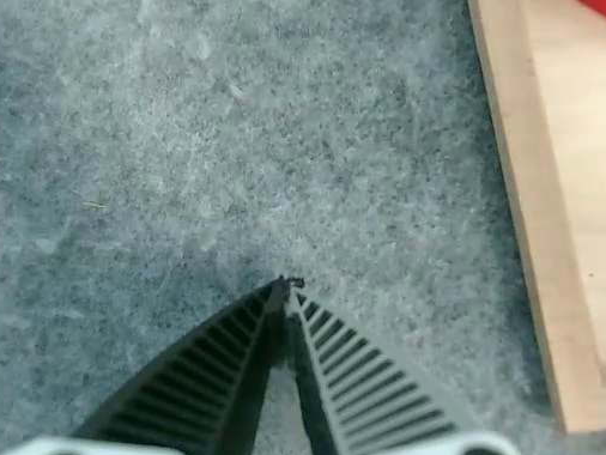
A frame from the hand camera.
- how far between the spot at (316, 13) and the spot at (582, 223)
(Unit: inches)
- ~3.3 inches
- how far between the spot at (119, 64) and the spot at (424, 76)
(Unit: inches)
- ~3.2 inches
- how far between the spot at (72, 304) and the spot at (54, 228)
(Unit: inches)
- ~0.8 inches
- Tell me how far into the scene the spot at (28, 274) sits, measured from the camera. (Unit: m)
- ~0.145 metres
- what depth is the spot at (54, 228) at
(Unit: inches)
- ~5.7 inches
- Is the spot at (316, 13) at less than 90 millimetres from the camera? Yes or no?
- No
